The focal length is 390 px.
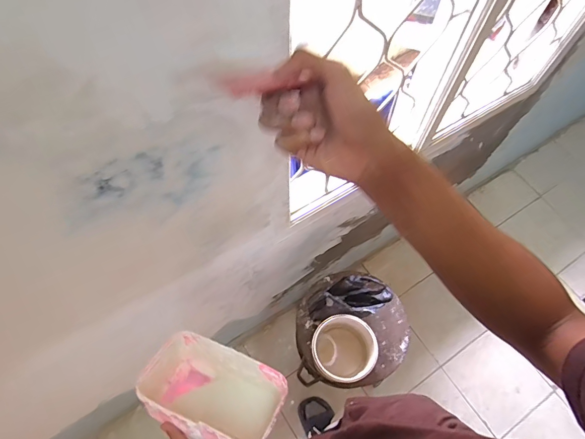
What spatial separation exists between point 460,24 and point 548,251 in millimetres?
1343

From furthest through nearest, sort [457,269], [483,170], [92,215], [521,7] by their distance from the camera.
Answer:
[483,170]
[521,7]
[92,215]
[457,269]

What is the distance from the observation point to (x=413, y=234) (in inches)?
14.18

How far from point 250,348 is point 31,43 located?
1372 millimetres

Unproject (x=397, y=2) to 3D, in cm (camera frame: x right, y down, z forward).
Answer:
(21.4, -44.1, 78.3)

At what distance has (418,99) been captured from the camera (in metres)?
0.893

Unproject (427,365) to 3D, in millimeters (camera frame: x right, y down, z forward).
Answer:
(525, 568, 1496)

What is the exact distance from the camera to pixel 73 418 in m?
1.068

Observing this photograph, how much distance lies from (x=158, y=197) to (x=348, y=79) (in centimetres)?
34.9

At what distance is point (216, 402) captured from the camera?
57.9 centimetres

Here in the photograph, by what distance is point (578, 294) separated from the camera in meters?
1.604

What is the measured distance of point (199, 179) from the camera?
55.7 centimetres

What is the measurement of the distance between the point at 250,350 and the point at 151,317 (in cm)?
59.0

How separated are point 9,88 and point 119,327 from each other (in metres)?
0.795

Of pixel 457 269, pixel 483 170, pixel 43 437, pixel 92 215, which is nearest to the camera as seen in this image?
pixel 457 269

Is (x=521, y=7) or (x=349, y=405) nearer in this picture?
(x=349, y=405)

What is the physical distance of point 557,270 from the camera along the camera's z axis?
1691 mm

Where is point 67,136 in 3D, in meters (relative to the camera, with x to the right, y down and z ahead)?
(-0.216, -0.080, 0.370)

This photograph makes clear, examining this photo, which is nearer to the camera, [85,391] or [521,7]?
[521,7]

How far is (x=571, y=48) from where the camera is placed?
3.291ft

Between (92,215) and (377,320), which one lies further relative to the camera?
(377,320)

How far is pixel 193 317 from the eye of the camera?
1.113m

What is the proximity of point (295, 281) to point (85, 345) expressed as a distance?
637 mm
